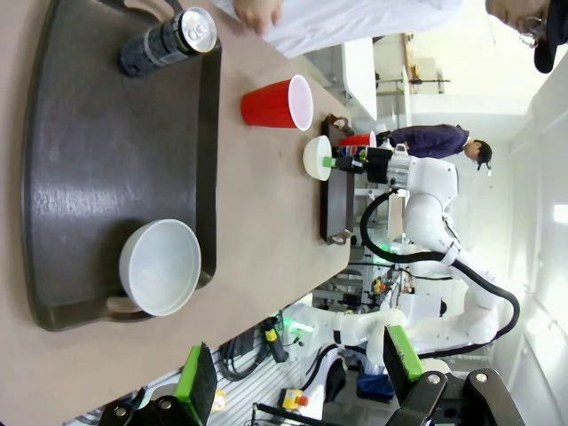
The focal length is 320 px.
which nearer the surface at (468, 192) or the surface at (37, 361) ... The surface at (37, 361)
which nearer the surface at (111, 295) or the surface at (211, 120) ... The surface at (111, 295)
which nearer the surface at (11, 229) or the surface at (512, 77) ... The surface at (11, 229)
the surface at (514, 261) camera range ... 349.3 centimetres
